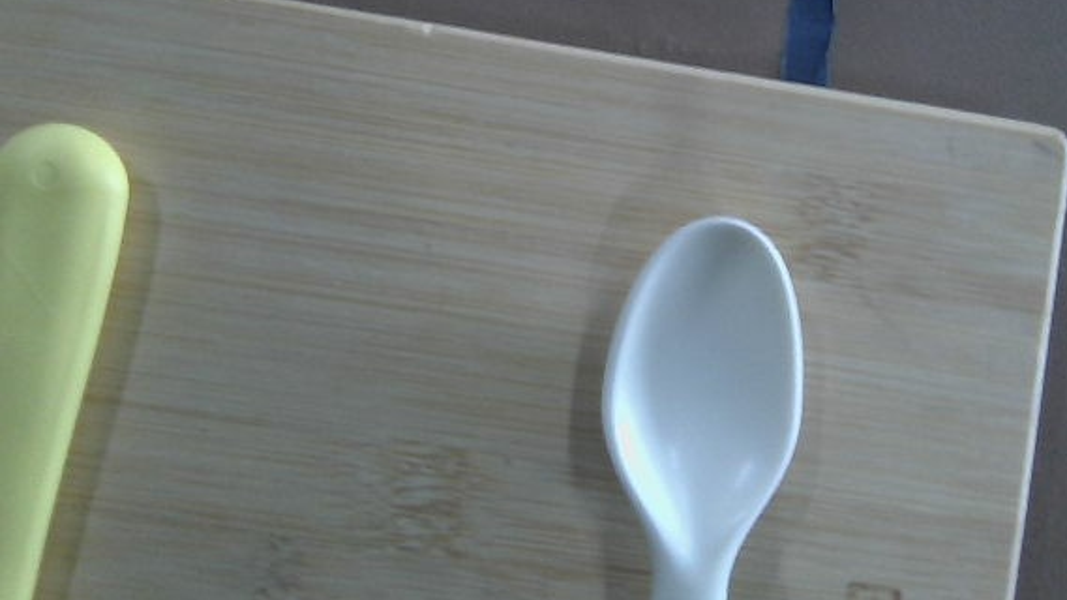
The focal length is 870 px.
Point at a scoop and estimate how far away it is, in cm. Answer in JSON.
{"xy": [706, 357], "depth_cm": 15.0}
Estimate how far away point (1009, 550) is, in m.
0.157
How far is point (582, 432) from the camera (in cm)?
15.4
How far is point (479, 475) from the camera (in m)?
0.153
